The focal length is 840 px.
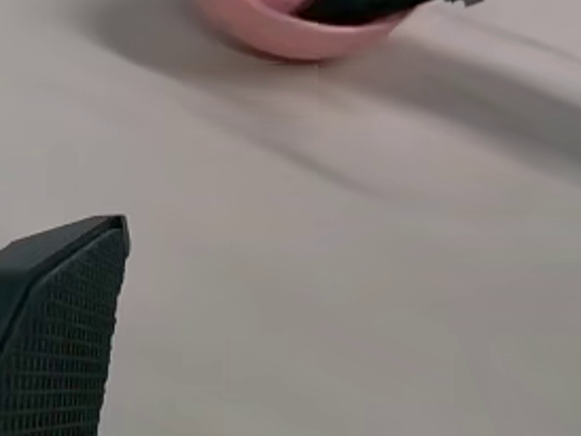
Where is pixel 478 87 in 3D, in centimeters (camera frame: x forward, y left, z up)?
(42.4, -9.6, 6.7)

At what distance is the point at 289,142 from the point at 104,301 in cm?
26.7

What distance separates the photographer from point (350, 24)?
393 millimetres

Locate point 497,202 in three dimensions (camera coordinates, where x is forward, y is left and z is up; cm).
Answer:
(34.8, -8.6, 0.7)

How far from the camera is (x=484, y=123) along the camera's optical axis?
0.396 m

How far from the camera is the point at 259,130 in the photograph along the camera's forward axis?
0.364 meters

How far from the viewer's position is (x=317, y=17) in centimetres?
39.4

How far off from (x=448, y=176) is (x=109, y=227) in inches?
10.76

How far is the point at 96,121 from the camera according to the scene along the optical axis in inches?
13.81

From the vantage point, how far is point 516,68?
1.468ft

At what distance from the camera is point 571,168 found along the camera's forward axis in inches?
14.86

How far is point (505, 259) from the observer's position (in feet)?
1.046

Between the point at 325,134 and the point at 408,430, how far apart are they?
15.6cm

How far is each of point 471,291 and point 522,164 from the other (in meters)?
0.098

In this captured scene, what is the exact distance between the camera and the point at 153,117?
14.17 inches

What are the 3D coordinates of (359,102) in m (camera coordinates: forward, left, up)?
(0.395, -0.033, 0.055)
